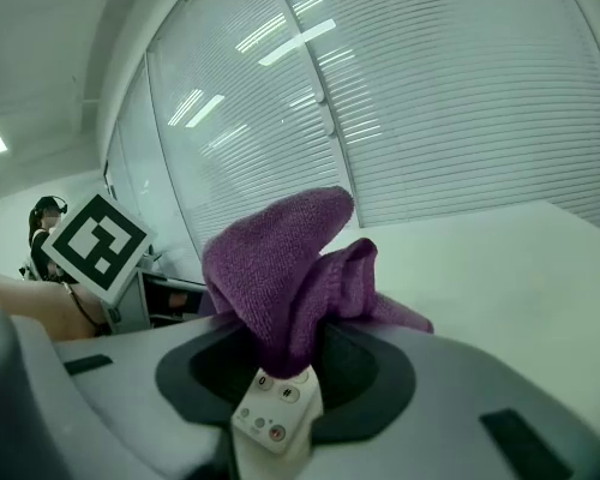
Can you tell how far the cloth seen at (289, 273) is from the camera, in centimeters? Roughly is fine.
About 9 centimeters.
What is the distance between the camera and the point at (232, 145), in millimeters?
Approximately 687 millimeters.
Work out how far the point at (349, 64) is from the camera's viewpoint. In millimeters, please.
384 millimeters from the camera.
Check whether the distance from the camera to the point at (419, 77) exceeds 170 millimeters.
yes
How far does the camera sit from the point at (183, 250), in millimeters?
The point at (183, 250) sits about 1280 millimeters away.
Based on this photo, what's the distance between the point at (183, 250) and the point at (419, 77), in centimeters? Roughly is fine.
My estimate is 167 centimeters.
